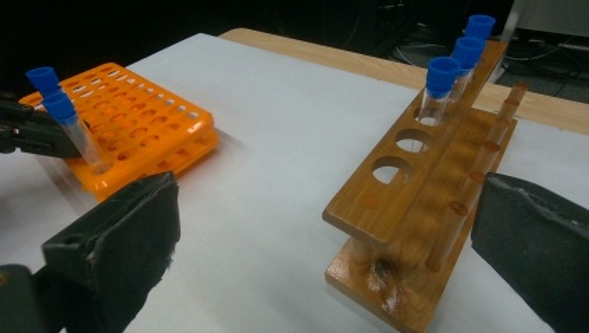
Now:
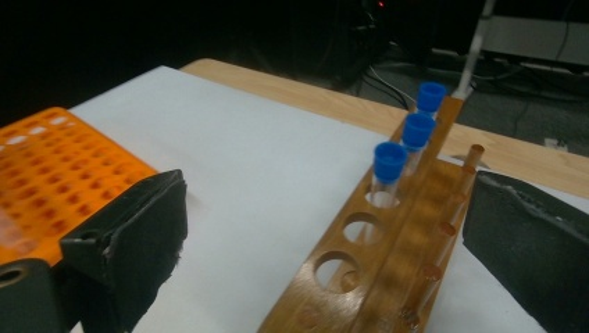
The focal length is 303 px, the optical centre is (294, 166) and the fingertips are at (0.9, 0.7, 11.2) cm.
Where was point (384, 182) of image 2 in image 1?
[435, 96]
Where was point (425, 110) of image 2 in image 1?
[475, 36]
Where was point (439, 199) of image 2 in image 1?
[477, 141]
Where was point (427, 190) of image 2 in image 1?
[464, 134]
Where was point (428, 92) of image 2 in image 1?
[477, 22]
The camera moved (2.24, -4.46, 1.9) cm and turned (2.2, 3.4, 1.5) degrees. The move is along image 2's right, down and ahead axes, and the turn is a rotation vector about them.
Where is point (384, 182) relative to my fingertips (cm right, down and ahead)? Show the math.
Match in image 1: (435, 96)
Lens distortion: small
Corrected for the turn = (435, 96) rotated by (-2.2, -3.4, -1.5) degrees = (411, 106)
Shift in y = 106 - 182 = -76 px
Pixels from centre = 106 - 166 = -60 px
Depth = (focal length * move down - pixels from centre * move ahead) / shift = (303 * (-4.46) - (-60) * 1.9) / (-76) = (-1351.38 - (-114)) / (-76) = -1237.38 / (-76) = 16.3 cm
Right of the camera = (x - centre x) * depth / focal length = (384 - 294) * 16.3 / 303 = 4.8 cm
Down from the camera = (y - centre y) * depth / focal length = (182 - 166) * 16.3 / 303 = 0.9 cm
From the fingertips = (right, down, depth) - fingertips = (4.8, 0.9, 16.3) - (0.9, 0.7, 11.2) = (3.9, 0.2, 5.1) cm
Would closing now pinch that exact spot? no
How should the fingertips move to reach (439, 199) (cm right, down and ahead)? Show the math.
Match in image 1: (477, 141)
Lens distortion: small
Corrected for the turn = (477, 141) rotated by (-2.2, -3.4, -1.5) degrees = (452, 149)
Shift in y = 149 - 199 = -50 px
Pixels from centre = 149 - 166 = -17 px
Depth = (focal length * move down - pixels from centre * move ahead) / shift = (303 * (-4.46) - (-17) * 1.9) / (-50) = (-1351.38 - (-32.3)) / (-50) = -1319.08 / (-50) = 26.4 cm
Right of the camera: about 12.8 cm
Down from the camera: about 2.9 cm
From the fingertips = (right, down, depth) - fingertips = (12.8, 2.9, 26.4) - (0.9, 0.7, 11.2) = (11.9, 2.2, 15.2) cm
Would closing now pinch that exact spot? no
